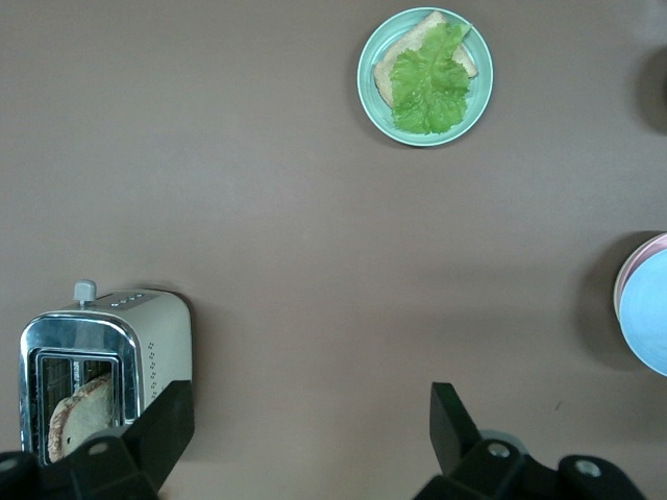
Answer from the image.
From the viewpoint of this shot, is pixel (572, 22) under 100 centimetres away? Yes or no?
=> yes
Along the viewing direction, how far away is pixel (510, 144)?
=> ~62 centimetres
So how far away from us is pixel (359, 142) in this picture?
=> ~63 centimetres
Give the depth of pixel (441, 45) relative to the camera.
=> ~57 centimetres
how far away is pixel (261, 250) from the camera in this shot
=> ~65 centimetres
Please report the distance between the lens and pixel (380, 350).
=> ~65 centimetres
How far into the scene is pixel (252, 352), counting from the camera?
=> ~66 centimetres
